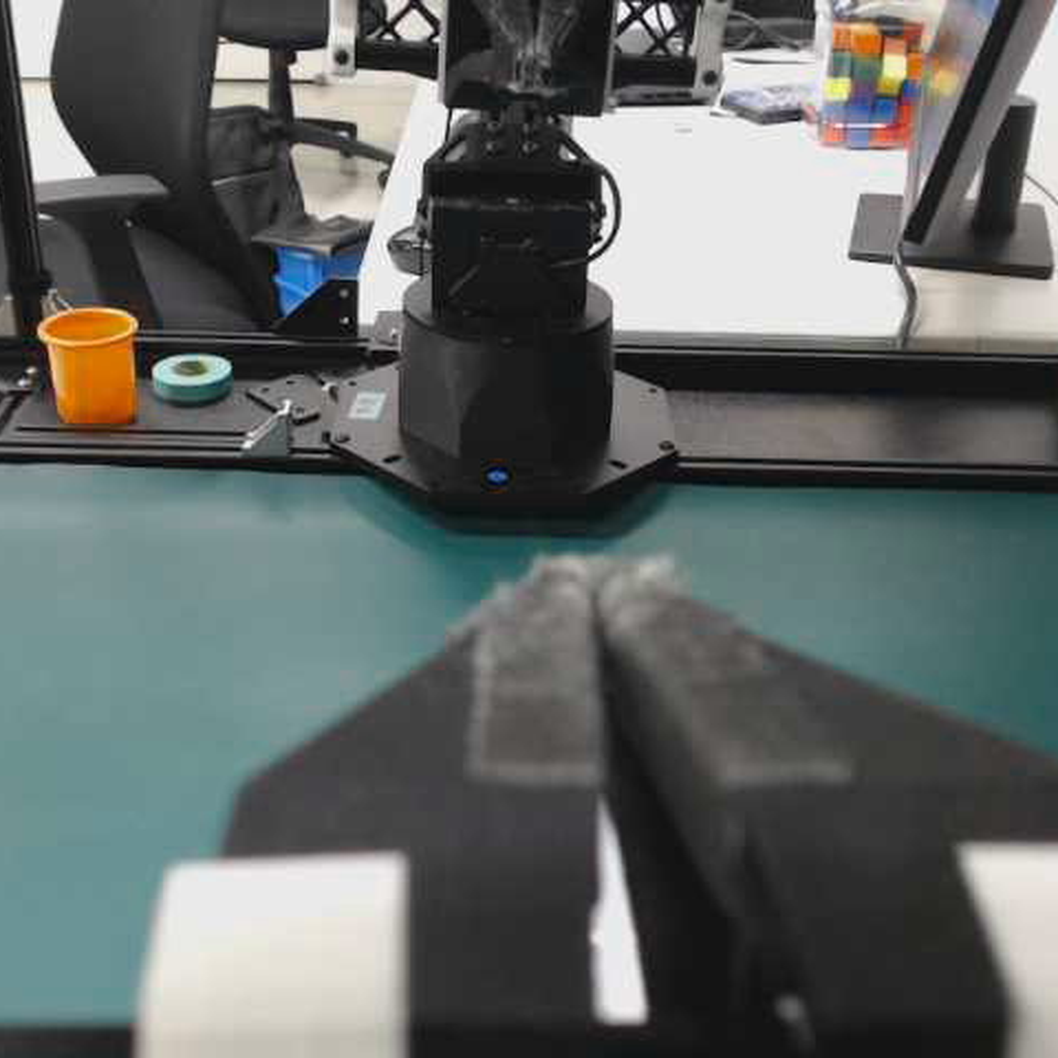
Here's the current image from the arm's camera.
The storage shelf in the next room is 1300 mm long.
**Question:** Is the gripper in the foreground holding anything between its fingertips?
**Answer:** No, nothing

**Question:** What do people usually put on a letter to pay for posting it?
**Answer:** A postage stamp

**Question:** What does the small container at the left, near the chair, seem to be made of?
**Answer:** It looks like it is made of plastic.

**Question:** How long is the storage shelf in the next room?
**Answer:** 1300 mm

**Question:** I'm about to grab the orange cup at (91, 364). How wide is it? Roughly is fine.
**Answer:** Looks like 51 millimeters.

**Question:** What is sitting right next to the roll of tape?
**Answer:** An orange cup

